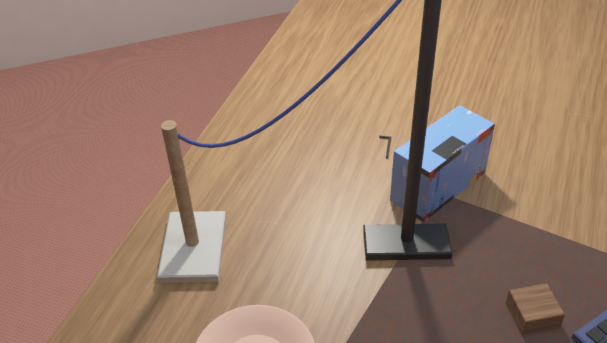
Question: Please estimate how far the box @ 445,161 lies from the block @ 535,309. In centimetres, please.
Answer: 22.0 cm

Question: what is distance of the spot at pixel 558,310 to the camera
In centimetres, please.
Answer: 83.1 cm

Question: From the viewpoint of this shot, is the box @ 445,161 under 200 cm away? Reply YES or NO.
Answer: YES

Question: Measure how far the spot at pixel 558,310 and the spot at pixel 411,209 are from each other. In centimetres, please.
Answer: 21.1 cm

